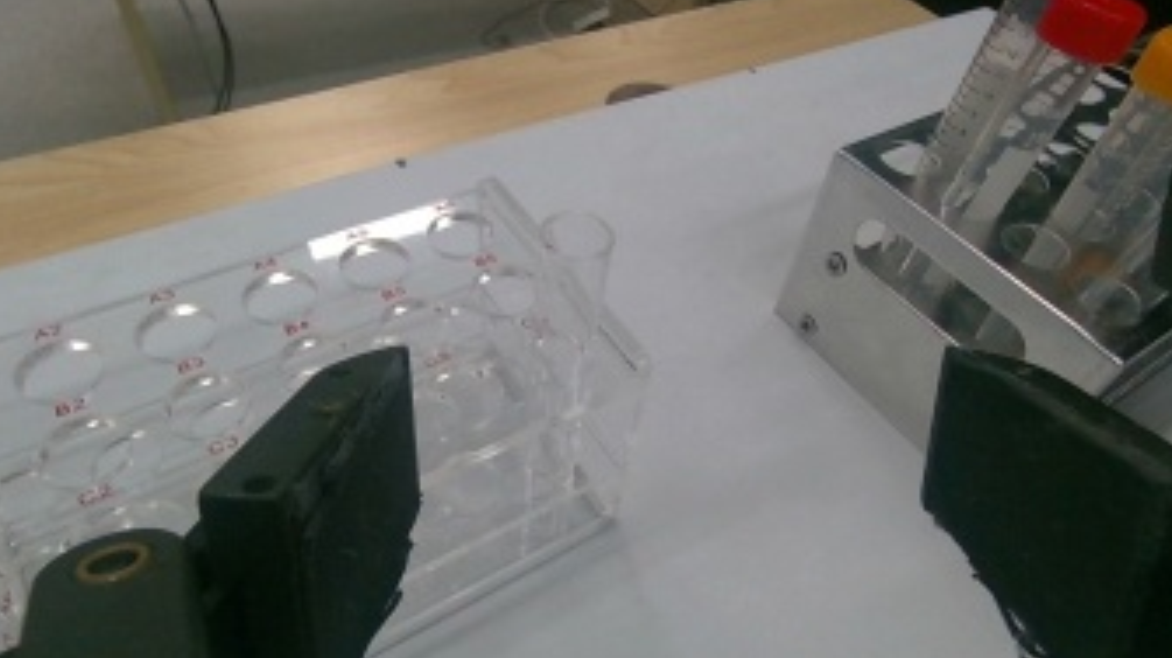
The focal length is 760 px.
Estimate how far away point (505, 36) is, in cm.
183.6
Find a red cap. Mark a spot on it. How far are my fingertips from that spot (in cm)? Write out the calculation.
Where the fingertips would meet: pixel (658, 435), depth ≈ 11.4 cm
Red cap: pixel (1093, 22), depth ≈ 17.7 cm
Forward = object depth - fingertip depth = 17.7 - 11.4 = 6.3 cm
Right of the fingertips ≈ 10.7 cm
Down from the fingertips ≈ -9.2 cm
Distance = √(forward² + right² + down²) = √(6.3² + 10.7² + (-9.2)²) = 15.5 cm
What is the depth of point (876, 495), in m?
0.246
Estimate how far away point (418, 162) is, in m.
0.332
